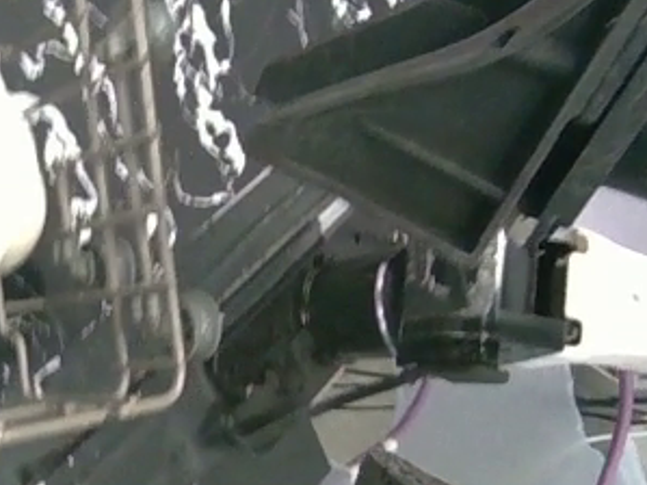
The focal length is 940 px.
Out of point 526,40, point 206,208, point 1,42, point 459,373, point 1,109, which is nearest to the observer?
point 526,40

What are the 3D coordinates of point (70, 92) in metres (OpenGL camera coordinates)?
(-0.123, 0.075, -0.456)

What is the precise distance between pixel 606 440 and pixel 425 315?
426 mm

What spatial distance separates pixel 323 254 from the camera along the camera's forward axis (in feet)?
1.895

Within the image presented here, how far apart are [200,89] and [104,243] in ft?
0.374

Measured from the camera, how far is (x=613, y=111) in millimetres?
288

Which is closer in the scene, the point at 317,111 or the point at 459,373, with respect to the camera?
the point at 317,111

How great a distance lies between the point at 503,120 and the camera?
0.954 ft

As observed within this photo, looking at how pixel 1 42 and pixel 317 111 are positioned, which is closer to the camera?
pixel 317 111

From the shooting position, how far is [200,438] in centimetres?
49.7

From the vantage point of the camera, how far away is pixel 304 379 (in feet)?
1.798

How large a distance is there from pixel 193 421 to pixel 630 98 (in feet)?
0.946

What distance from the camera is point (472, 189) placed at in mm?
300

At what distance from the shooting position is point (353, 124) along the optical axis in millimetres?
296

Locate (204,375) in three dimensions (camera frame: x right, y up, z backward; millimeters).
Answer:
(-64, -72, -506)

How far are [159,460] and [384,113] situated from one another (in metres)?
0.254

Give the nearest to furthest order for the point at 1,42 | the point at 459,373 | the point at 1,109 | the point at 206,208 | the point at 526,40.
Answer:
the point at 526,40, the point at 1,109, the point at 1,42, the point at 459,373, the point at 206,208

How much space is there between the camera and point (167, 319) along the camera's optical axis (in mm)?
359

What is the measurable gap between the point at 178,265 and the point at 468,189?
0.237 m

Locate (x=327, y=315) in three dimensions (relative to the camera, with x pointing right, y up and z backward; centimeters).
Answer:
(0.1, -4.1, -54.1)

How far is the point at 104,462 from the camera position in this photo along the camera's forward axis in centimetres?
44.7

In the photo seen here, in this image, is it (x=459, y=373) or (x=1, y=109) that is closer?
(x=1, y=109)

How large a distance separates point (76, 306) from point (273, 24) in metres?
0.227
